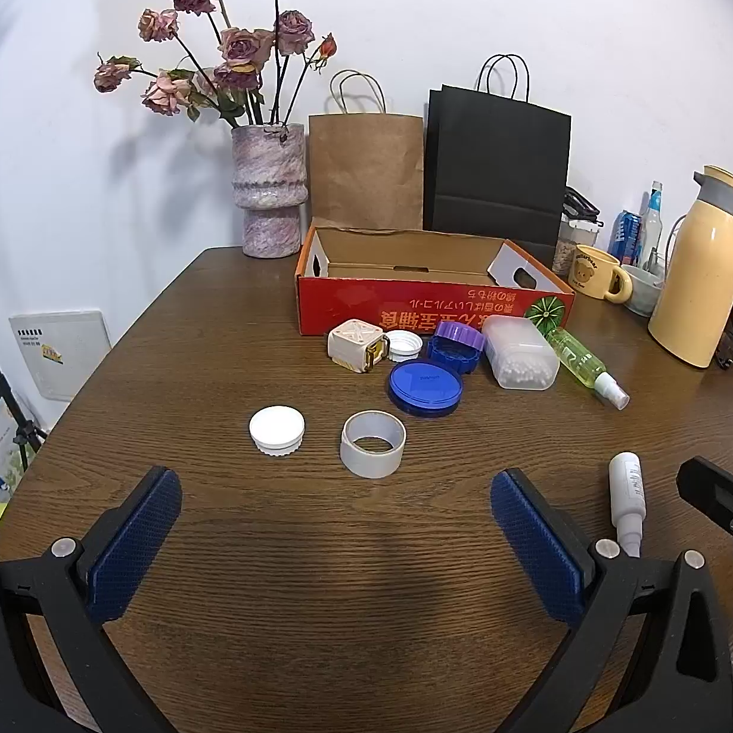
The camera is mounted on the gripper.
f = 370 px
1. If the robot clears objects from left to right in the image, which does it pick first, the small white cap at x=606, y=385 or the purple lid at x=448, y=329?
the purple lid
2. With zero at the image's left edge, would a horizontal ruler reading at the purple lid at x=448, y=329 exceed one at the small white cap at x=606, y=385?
no
